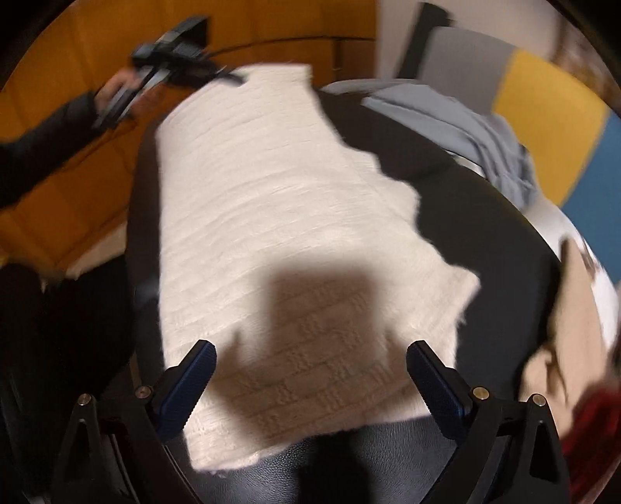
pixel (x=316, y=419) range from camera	14.9 cm
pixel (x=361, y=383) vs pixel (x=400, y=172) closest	pixel (x=361, y=383)
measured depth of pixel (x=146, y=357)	18.1 cm
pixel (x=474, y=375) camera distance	16.3 cm
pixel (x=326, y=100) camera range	46.6 cm
